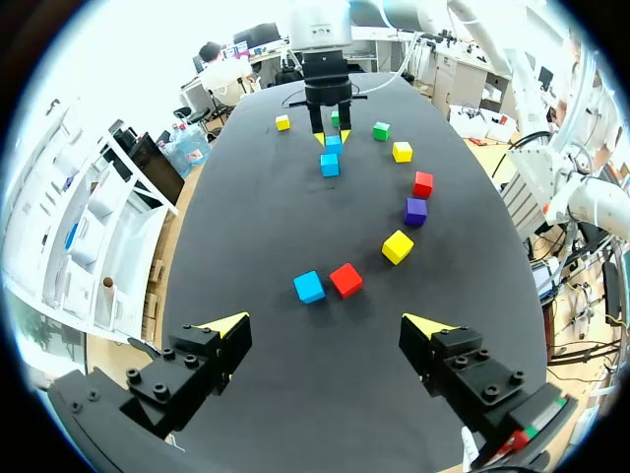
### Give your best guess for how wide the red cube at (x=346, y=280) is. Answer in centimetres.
Approx. 3 centimetres.

